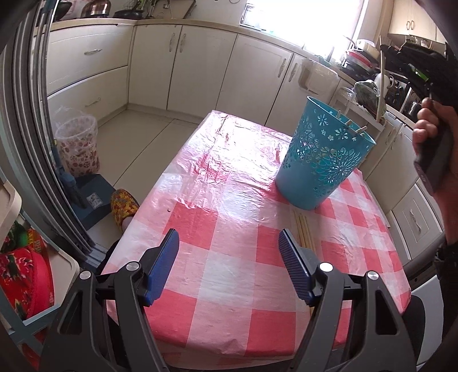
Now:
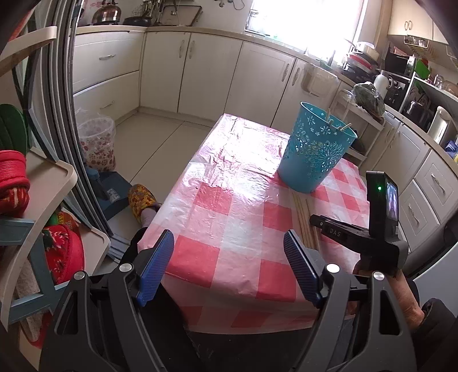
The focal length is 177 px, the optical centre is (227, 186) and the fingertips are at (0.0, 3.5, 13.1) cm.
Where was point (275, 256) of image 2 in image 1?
[269, 302]
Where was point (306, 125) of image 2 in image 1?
[315, 126]
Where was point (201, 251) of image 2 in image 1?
[170, 303]
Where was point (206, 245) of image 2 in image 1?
[177, 294]
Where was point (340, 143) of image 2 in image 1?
[358, 151]
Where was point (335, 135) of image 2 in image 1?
[353, 141]
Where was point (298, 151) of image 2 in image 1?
[303, 160]
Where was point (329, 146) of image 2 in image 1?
[344, 155]
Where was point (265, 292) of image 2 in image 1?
[256, 349]
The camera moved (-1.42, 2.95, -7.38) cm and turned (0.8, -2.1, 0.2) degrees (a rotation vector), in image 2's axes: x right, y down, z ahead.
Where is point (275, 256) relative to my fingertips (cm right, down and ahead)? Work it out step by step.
In image 1: (269, 302)
Lens distortion: too large to triangulate
Depth by eye ≈ 22.4 cm
Right of the camera ≈ 6.6 cm
Down from the camera ≈ 9.8 cm
From the fingertips = (right, down, depth) - fingertips = (6.6, 9.8, 22.4) - (0.0, 3.5, 13.1) = (6.6, 6.3, 9.3) cm
Between the fingers? no
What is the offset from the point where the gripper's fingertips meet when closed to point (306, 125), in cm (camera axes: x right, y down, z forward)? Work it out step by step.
In image 1: (315, 126)
Lens distortion: significant, but it mostly cancels in the depth
Corrected for the turn = (315, 126) rotated by (-0.8, 2.1, -0.2) degrees = (323, 127)
Shift in x = 323 - 306 = 17 px
Pixels from centre = 323 - 227 = 96 px
Depth = (focal length · move right - pixels from centre · move ahead) / shift = (177 · (-1.42) - 96 · (-7.38)) / 17 = (-251.34 - (-708.48)) / 17 = 457.14 / 17 = 26.9 cm
Right of the camera ≈ 13.5 cm
Down from the camera ≈ -10.5 cm
From the fingertips = (right, down, depth) - fingertips = (13.5, -10.5, 26.9) - (0.0, 3.5, 13.1) = (13.5, -14.0, 13.8) cm
Between the fingers? no
